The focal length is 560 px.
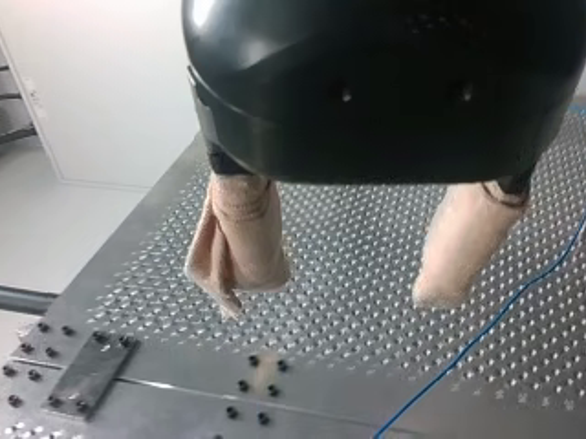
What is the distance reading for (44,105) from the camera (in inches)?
74.97

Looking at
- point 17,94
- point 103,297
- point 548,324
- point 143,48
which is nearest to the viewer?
point 548,324

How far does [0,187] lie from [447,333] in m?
2.040

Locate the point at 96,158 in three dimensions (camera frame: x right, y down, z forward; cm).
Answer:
(-68.3, -21.2, 199.3)

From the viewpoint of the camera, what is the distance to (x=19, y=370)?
591 millimetres

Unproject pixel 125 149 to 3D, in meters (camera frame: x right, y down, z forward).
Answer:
(-0.562, -0.236, 1.921)

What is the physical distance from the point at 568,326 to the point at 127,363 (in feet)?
1.517

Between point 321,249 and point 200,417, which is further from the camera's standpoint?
point 321,249

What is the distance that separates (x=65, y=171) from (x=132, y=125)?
408mm

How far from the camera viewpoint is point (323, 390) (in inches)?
21.01

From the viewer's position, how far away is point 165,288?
26.54 inches

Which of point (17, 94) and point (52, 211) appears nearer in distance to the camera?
point (52, 211)

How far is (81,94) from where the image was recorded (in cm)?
182.3

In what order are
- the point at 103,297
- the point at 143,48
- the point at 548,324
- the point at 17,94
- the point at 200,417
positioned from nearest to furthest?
the point at 200,417
the point at 548,324
the point at 103,297
the point at 143,48
the point at 17,94

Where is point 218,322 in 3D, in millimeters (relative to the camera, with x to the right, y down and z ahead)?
(-82, 115, 620)

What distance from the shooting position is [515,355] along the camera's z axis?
1.786 ft

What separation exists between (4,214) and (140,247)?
1.512 metres

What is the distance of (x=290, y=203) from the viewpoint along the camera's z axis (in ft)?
2.589

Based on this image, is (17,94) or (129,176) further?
(17,94)

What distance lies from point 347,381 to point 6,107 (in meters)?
2.259

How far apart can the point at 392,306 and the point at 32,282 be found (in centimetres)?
142.2

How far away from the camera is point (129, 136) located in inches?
74.00

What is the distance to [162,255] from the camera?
724 mm
